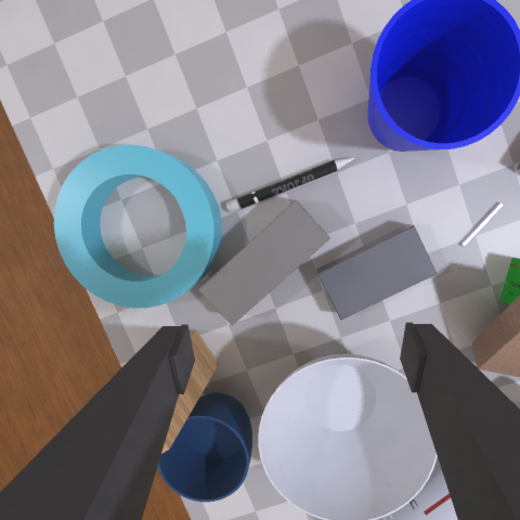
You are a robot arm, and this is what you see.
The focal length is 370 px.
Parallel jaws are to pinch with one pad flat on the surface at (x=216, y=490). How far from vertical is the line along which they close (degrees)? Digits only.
89
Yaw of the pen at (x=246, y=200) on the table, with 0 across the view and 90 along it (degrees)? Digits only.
22
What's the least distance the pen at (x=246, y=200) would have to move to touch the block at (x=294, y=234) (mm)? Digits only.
9
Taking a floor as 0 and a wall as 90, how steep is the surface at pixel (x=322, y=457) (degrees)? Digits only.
58
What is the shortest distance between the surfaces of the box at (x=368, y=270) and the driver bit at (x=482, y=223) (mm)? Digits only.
29
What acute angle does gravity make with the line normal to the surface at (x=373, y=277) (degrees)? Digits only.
0
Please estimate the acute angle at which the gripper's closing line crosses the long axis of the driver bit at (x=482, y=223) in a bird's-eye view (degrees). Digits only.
49
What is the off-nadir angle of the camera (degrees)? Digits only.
11
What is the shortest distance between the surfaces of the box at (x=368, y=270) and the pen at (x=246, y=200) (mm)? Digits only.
58
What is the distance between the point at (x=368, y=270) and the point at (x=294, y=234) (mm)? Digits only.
59
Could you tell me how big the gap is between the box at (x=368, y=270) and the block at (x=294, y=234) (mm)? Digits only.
13
